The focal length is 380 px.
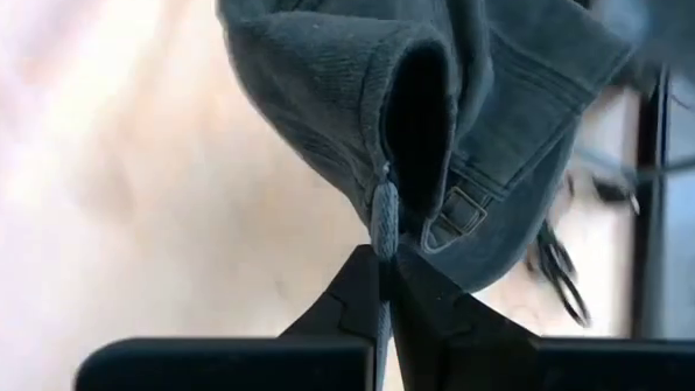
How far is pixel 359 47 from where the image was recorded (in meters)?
0.094

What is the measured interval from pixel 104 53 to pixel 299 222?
19.1 cm

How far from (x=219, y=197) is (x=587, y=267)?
361mm

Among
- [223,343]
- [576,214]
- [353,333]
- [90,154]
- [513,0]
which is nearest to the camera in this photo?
[223,343]

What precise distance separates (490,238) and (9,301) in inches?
11.12

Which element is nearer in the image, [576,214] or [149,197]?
[149,197]

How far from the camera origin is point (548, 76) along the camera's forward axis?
0.547ft

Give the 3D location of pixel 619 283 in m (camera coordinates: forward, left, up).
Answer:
(0.389, -0.283, -0.091)

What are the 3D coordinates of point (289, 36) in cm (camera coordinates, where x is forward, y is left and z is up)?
(10.6, 1.6, 4.5)

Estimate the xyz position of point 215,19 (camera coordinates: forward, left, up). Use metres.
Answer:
(0.304, 0.109, 0.145)

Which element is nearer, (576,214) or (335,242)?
(335,242)

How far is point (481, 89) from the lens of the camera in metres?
0.160

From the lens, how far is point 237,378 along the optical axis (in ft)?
0.114

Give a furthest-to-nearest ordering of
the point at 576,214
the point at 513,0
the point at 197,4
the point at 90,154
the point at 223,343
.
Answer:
1. the point at 576,214
2. the point at 197,4
3. the point at 90,154
4. the point at 513,0
5. the point at 223,343

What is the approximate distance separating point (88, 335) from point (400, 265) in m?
0.242

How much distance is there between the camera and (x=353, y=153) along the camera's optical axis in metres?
0.107

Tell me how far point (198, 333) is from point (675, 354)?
27.0 centimetres

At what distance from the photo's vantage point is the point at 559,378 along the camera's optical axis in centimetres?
3.5

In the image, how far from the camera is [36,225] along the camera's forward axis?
237 millimetres

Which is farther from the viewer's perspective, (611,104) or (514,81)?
(611,104)

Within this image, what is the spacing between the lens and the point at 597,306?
376 mm

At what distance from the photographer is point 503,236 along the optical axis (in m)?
0.178

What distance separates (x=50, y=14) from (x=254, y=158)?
176 millimetres
